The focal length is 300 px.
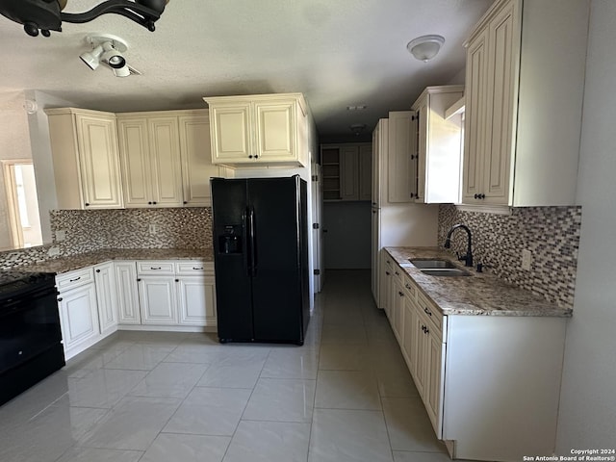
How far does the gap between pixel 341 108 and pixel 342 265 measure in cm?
326

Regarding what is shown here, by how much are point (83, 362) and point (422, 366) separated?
2.95 meters

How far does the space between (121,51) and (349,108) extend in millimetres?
2549

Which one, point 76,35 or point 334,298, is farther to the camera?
point 334,298

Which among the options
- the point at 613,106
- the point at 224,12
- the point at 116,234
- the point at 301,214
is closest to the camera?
the point at 613,106

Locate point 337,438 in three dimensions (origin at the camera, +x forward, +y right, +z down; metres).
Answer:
(1.84, 0.18, 1.27)

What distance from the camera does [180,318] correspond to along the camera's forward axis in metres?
3.33

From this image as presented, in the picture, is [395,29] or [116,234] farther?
[116,234]

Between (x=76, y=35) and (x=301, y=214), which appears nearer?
(x=76, y=35)

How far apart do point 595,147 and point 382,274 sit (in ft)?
7.93

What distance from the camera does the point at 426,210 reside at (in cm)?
342

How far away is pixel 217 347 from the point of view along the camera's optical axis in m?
3.01

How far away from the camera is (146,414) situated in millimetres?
2078

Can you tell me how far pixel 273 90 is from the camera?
3.18 m

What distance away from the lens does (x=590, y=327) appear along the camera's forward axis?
1.39 meters

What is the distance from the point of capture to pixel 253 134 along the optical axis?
2.94m

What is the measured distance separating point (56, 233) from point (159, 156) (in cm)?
140

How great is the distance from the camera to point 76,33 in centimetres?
200

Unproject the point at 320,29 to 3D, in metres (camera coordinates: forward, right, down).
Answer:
(2.00, 0.09, -1.34)

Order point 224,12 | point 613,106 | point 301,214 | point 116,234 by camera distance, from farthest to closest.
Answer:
point 116,234, point 301,214, point 224,12, point 613,106

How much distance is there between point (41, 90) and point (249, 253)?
2747 mm

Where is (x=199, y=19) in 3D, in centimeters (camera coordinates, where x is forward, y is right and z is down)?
(188, -68, -132)

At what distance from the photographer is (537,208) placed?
1.75 metres
